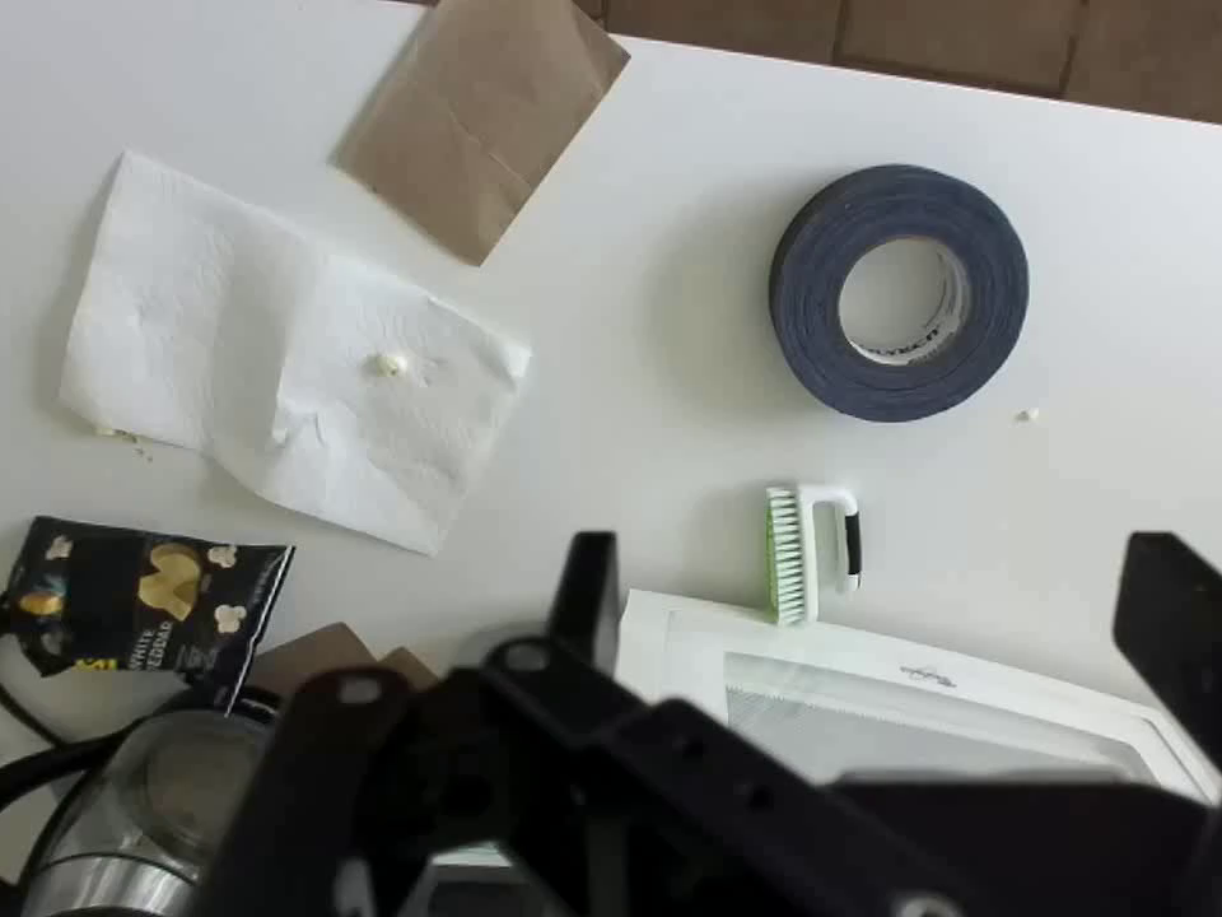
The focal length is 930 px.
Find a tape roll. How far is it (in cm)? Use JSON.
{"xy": [894, 201], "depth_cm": 55.5}
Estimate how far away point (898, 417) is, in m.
0.611
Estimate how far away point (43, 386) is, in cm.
63.1
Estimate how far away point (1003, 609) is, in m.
0.699
